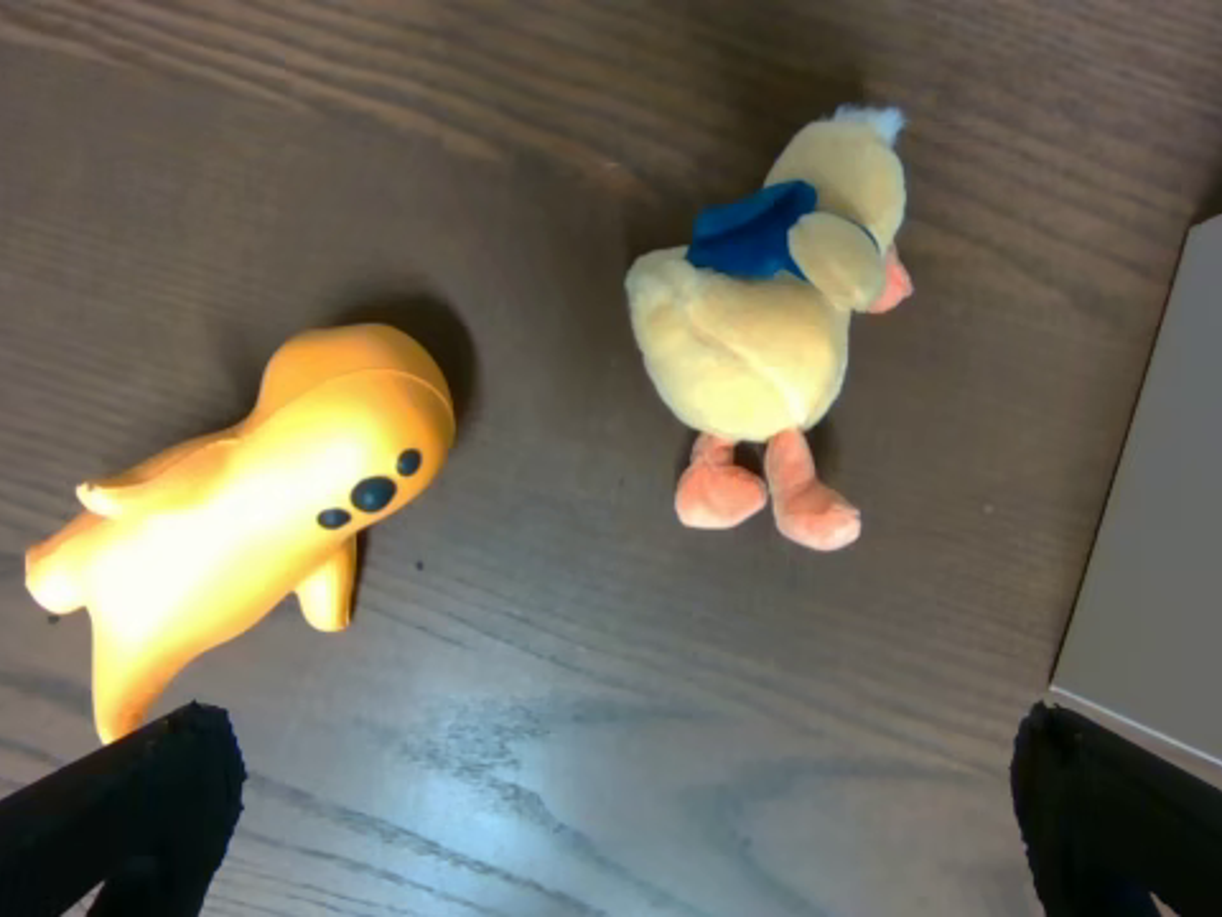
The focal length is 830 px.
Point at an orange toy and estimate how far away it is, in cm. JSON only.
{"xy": [217, 531], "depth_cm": 24.3}
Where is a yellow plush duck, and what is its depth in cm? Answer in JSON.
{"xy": [744, 296], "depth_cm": 25.1}
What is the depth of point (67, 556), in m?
0.25
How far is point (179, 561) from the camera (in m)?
0.24
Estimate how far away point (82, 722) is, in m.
0.30
